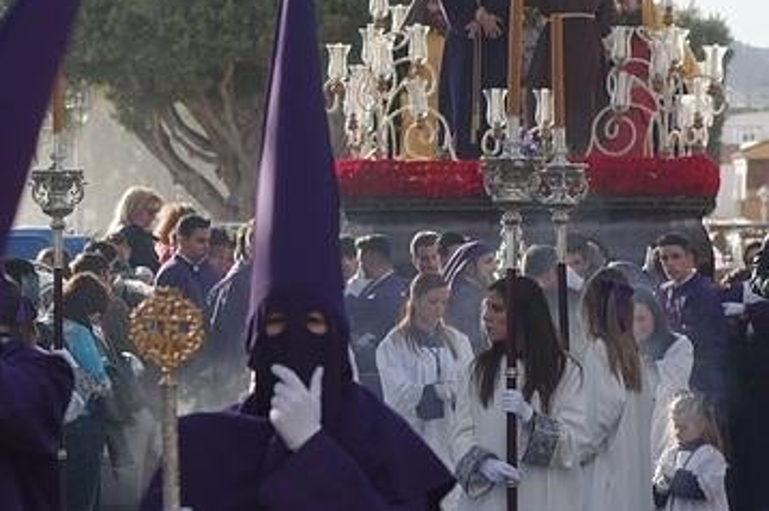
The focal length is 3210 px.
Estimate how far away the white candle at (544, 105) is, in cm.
1355.5
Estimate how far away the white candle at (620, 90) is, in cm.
1768.8
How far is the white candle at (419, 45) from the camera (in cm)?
1790.6
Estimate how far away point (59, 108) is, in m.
10.727
